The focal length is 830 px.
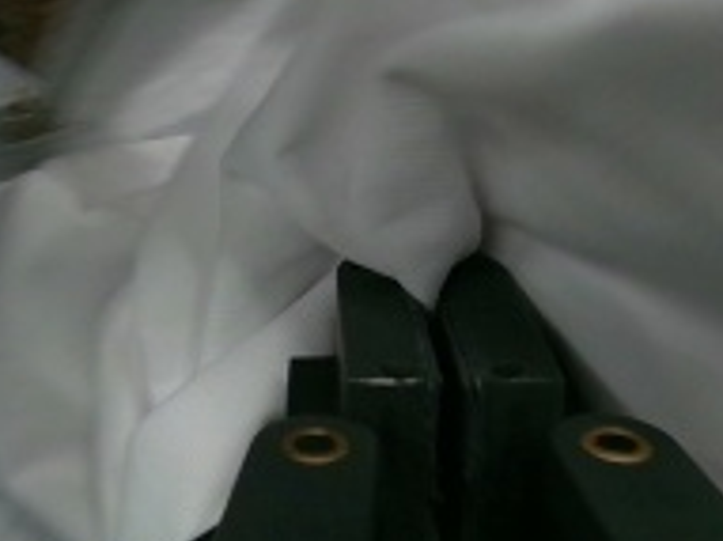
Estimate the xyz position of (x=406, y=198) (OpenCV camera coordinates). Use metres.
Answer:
(0.005, -0.008, 0.097)

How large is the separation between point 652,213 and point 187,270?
0.073 m

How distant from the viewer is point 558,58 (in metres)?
0.090

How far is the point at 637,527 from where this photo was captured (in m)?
0.061

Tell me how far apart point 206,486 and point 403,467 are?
1.16 inches

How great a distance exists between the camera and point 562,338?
9.3cm

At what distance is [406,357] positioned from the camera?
0.081m

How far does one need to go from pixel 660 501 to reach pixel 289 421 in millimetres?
31

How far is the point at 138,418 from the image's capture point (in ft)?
0.418

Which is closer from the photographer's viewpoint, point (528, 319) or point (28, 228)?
point (528, 319)

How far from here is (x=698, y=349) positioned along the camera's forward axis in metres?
0.091

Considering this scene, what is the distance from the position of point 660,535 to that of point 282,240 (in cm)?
7.0

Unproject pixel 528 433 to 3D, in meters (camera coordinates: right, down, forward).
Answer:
(0.015, 0.015, 0.077)

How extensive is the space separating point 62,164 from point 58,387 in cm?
6.0

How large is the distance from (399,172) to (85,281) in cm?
9.1

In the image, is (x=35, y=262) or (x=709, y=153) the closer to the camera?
(x=709, y=153)

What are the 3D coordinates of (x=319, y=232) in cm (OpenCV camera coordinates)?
(-0.5, -0.5, 10.5)

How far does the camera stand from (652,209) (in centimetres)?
9.0

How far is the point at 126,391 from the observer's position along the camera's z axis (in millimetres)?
134

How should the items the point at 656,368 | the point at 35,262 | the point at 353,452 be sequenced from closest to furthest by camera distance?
the point at 353,452
the point at 656,368
the point at 35,262

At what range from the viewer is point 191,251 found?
13.2cm

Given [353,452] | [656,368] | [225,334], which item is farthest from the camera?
[225,334]

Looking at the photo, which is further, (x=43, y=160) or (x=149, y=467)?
(x=43, y=160)
